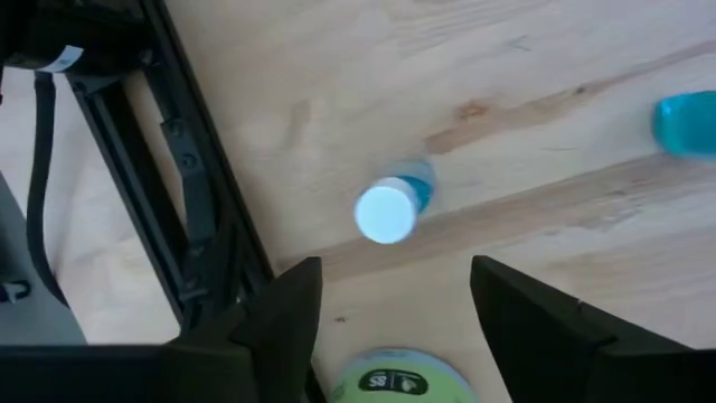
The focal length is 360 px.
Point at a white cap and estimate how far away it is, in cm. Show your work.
Pixel: (386, 205)
Opposite edges: (364, 235), (412, 187)
Apparent size = √((412 - 364)² + (235 - 187)²) = 68 px
Physical size ≈ 2.7 cm
Distance = focal length × physical size / apparent size = 360 × 2.7 / 68 = 14.3 cm
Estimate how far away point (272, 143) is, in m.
0.232
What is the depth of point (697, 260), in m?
0.201
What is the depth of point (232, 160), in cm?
24.0
